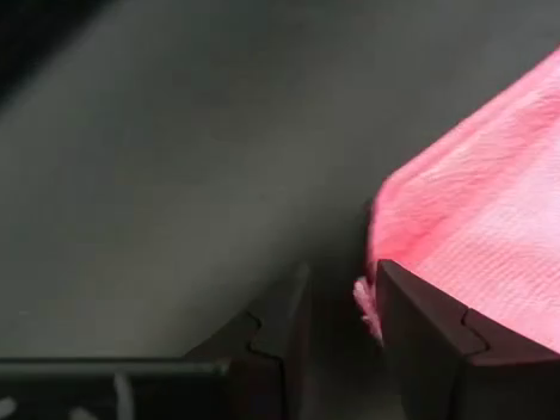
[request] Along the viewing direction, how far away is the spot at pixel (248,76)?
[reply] 5.4 inches.
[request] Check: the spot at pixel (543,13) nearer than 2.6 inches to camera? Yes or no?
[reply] No.
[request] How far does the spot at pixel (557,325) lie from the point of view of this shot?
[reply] 4.2 inches.
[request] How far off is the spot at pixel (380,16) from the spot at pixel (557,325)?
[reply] 4.5 inches.
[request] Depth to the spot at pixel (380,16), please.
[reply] 5.3 inches.
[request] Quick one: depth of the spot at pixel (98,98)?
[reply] 5.6 inches.
